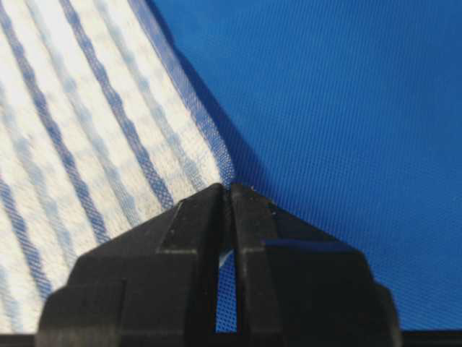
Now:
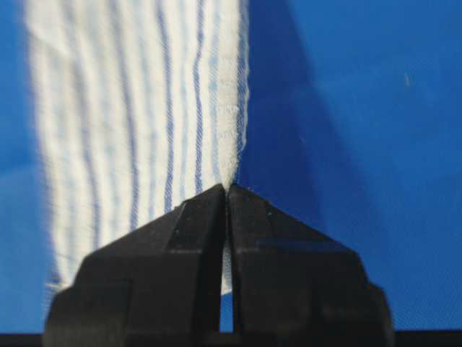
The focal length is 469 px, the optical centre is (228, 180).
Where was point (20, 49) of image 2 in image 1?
out of view
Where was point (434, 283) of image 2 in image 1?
out of view
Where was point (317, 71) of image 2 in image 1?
out of view
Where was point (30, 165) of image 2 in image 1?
out of view
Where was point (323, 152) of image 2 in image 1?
out of view
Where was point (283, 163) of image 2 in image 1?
out of view
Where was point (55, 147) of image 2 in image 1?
out of view
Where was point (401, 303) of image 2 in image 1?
out of view
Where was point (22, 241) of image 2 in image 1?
out of view
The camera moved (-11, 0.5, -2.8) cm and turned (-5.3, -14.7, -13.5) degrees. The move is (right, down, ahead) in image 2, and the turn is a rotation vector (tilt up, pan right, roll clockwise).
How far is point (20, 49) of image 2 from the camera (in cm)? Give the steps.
In image 1: out of view, so can't triangulate
Estimated depth ≈ 26.3 cm
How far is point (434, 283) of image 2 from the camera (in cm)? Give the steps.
In image 1: out of view, so can't triangulate
Estimated depth ≈ 20.9 cm
